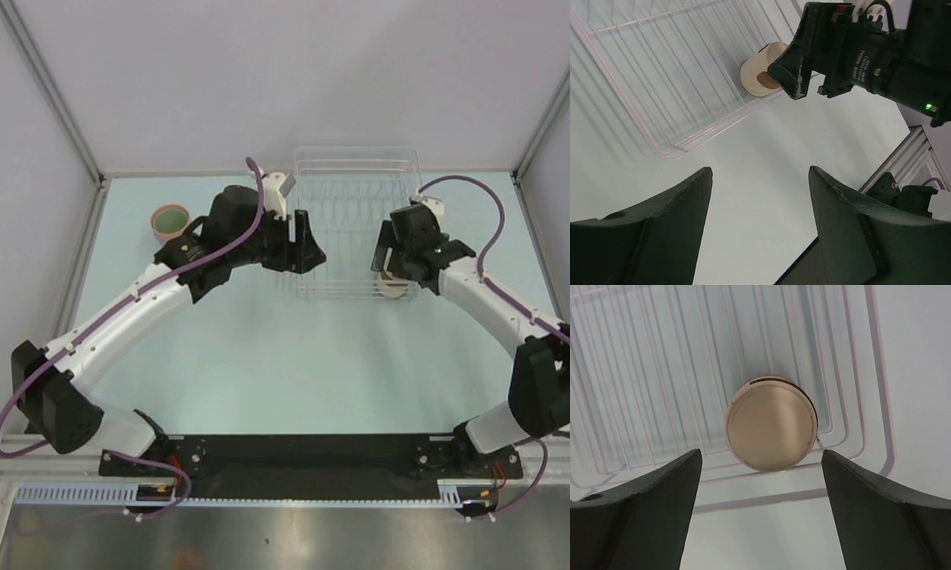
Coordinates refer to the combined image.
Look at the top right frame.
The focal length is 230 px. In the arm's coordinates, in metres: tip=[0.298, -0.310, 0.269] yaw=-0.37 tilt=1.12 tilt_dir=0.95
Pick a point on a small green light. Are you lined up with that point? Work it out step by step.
Small green light: at (927, 107)
Where the gripper would land if lowered vertically: (691, 180)
Error right in the picture: about 0.153 m
Error up in the picture: about 0.058 m
Picture right, in the arm's axes = (cos(yaw), sin(yaw)) = (cos(-0.37), sin(-0.37)) = (0.932, -0.362)
Picture up, in the arm's axes = (-sin(yaw), cos(yaw)) = (0.362, 0.932)
Move = error right * picture right + error up * picture up = 0.153 * (0.932, -0.362) + 0.058 * (0.362, 0.932) = (0.164, -0.001) m
New position = tip + move = (0.298, -0.310) + (0.164, -0.001) = (0.462, -0.311) m
Length of the move = sqrt(0.164^2 + (-0.001)^2) = 0.164 m
Lined up (within 0.02 m)? 0.164 >= 0.02, so no
